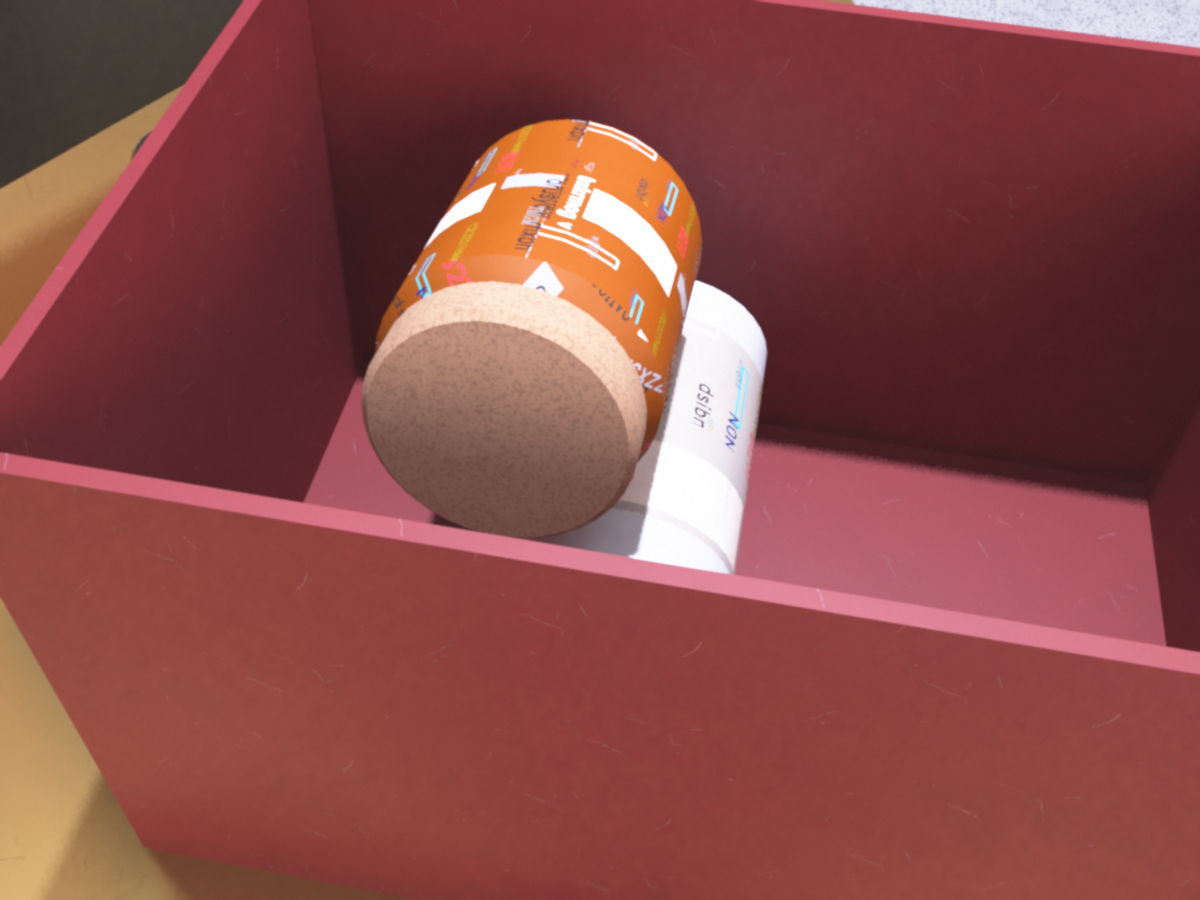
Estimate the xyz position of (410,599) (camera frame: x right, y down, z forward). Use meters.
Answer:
(-0.035, 0.028, 0.237)

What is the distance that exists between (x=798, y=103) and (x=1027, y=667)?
0.668ft

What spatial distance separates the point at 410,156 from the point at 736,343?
12.1cm

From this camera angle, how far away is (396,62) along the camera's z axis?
0.381m

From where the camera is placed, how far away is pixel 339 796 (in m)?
0.309

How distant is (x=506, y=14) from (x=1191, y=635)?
0.279m

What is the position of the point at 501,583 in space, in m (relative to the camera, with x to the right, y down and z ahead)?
(-0.018, 0.024, 0.227)

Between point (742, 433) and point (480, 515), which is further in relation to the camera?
point (742, 433)

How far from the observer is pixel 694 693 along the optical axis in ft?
0.800

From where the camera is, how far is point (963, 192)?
0.379m

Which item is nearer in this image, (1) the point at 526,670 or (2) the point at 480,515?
(1) the point at 526,670

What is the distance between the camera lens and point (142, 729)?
30.1 centimetres

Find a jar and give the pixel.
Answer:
(537, 333)

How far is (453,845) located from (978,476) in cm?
23.9

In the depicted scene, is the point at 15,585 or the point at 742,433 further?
the point at 742,433

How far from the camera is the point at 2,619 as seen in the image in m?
0.407

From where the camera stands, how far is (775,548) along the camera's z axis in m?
0.432

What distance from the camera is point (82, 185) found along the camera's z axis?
1.811ft
